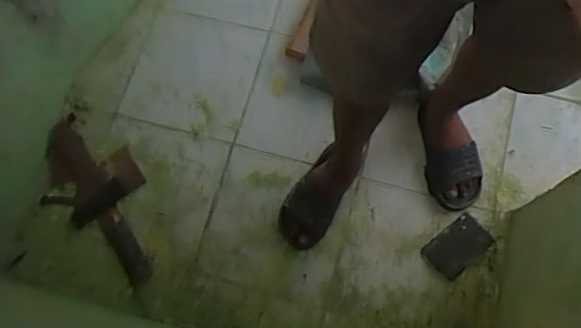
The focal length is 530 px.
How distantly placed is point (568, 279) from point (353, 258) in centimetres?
45.4

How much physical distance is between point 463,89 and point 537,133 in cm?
22.8

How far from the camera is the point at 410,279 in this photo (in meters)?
1.15

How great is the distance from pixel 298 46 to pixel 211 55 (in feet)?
0.73

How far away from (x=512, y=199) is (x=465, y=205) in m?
0.11

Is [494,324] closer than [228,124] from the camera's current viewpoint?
Yes

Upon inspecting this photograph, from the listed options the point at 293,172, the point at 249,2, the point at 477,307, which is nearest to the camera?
the point at 477,307

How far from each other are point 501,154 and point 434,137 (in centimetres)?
16.8

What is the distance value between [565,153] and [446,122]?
299 mm

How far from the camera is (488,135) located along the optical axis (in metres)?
1.22

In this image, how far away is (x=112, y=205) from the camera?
4.011 ft

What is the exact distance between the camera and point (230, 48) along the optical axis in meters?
1.36

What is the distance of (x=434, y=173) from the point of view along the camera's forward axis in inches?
46.68

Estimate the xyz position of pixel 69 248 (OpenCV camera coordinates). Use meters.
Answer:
(-0.487, 0.185, 1.177)

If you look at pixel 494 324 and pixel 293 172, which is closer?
pixel 494 324

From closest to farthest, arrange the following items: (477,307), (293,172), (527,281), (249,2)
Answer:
1. (527,281)
2. (477,307)
3. (293,172)
4. (249,2)

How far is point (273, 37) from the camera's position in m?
1.36

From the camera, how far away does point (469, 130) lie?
3.930ft

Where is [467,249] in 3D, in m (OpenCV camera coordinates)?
(0.386, 0.187, 1.165)

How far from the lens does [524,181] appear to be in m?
1.21

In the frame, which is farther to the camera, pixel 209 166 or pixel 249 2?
pixel 249 2

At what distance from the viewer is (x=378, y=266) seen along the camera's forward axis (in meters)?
1.17

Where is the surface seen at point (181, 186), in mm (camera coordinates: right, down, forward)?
(-251, 53, 1230)
